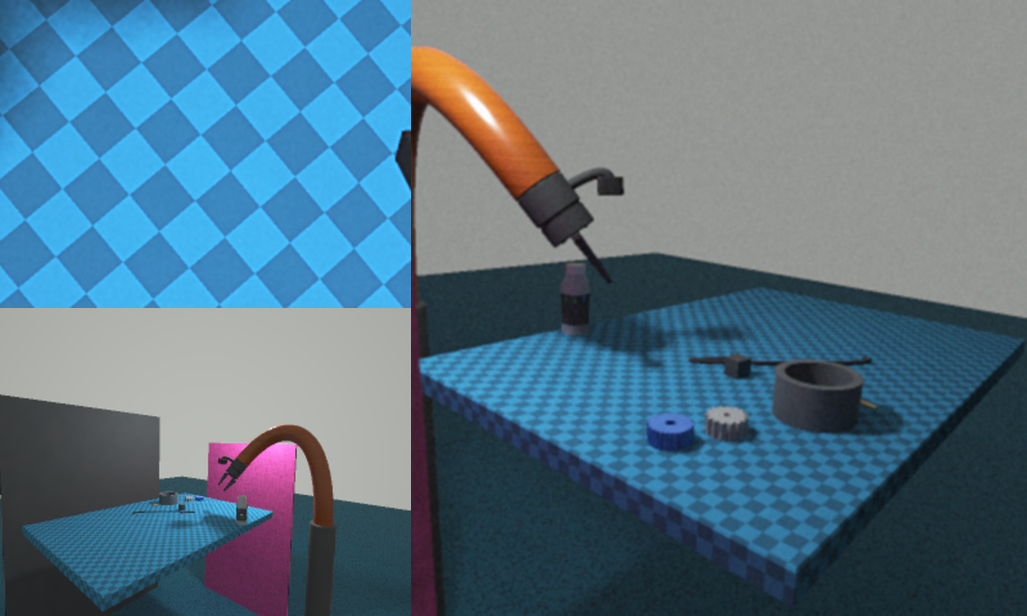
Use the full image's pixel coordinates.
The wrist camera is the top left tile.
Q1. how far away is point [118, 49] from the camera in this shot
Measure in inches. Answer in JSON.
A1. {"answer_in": 8.5}

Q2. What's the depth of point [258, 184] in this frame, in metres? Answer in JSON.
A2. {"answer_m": 0.225}

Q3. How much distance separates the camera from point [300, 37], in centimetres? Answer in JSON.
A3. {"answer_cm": 22.6}

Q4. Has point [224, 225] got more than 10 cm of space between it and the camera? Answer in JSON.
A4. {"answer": true}

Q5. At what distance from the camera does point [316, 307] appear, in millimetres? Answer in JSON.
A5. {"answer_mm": 229}

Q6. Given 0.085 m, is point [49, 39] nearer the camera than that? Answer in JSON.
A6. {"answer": false}

